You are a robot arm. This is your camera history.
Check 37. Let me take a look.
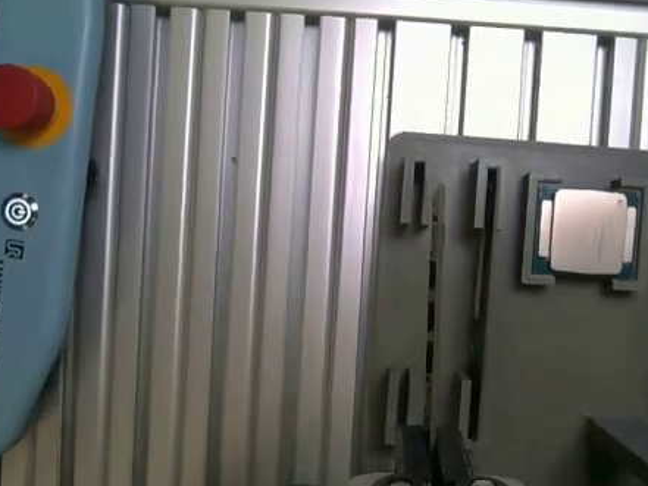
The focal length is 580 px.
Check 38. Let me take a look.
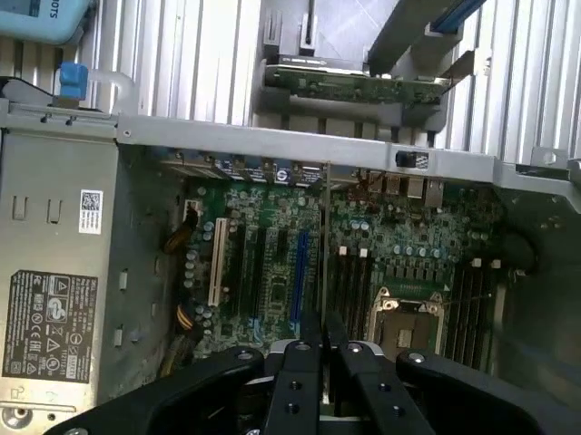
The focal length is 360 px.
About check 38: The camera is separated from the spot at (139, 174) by 243 millimeters.
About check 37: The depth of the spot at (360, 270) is 312 millimeters.
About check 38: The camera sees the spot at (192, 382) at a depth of 89 millimeters.
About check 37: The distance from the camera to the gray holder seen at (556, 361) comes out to 292 millimeters.
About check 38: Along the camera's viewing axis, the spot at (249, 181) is 356 millimeters out.
